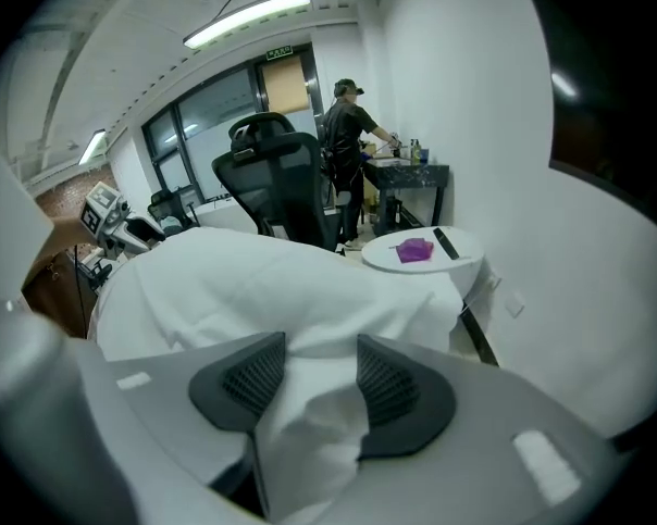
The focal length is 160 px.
How far away from the viewer does the spot at [198, 185] sit? Round it. Answer in a sentence.
The z-distance from the camera to the spot at [198, 185] is 8 feet.
is the spot at [437, 221] behind the spot at [196, 136] depth-wise
no
From the spot at [342, 242], how far is the spot at [219, 205]? Round it. Answer in a sentence.
The 3D distance between the spot at [342, 242] and the spot at [219, 205] comes to 7 feet.
What's the 3D distance the spot at [196, 136] to the spot at [437, 221]? Round it. Answer in a sentence.
The distance separating the spot at [196, 136] and the spot at [437, 221] is roughly 12 feet.
Let me know the depth of the spot at [414, 224]. Round it. Answer in a sentence.
The z-distance from the camera to the spot at [414, 224] is 4 feet.
What is the depth value of the spot at [219, 205]? Round it. Answer in a sentence.
The estimated depth of the spot at [219, 205] from the camera is 7 feet.
What's the range from the camera to the spot at [441, 167]? Round it. Answer in a sentence.
From the viewpoint of this photo, the spot at [441, 167] is 3 feet away.
Let me check the distance from the spot at [441, 167] to the spot at [198, 185]. Round it. Answer in a sentence.
The distance from the spot at [441, 167] to the spot at [198, 185] is 12 feet.
